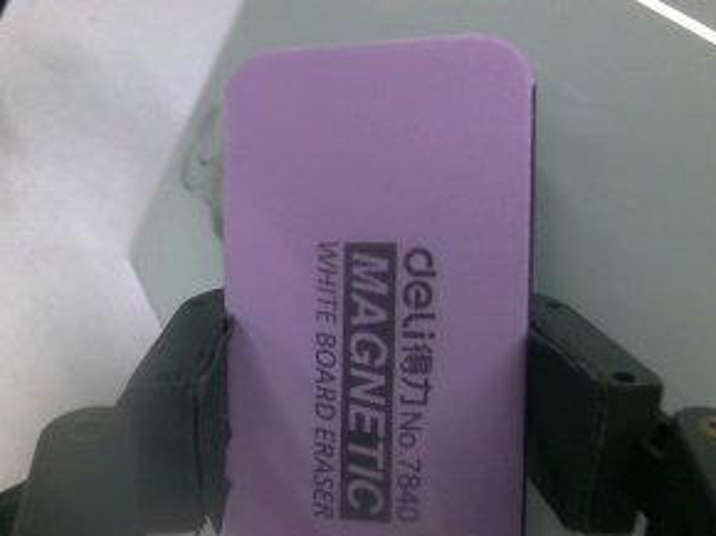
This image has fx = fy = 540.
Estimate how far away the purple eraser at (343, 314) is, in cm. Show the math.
Physical size ≈ 4.3 cm
Opposite edges: (233, 314), (527, 314)
Size in pixels = 527 − 233 = 294 px
Depth = focal length × physical size / size in pixels = 540 × 4.3 / 294 = 7.9 cm
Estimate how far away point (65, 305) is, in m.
0.197
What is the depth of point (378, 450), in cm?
7.7
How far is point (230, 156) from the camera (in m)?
0.084
